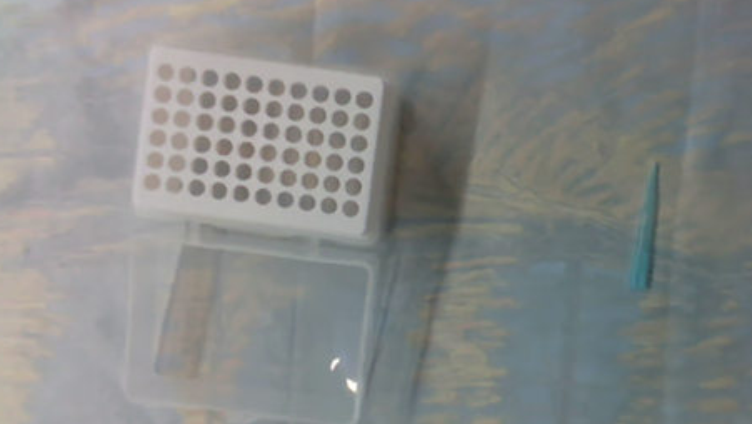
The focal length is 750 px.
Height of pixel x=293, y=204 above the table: 5.3 cm
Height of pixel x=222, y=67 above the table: 5.3 cm
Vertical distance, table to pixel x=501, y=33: 0.0 cm
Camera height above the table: 40.8 cm
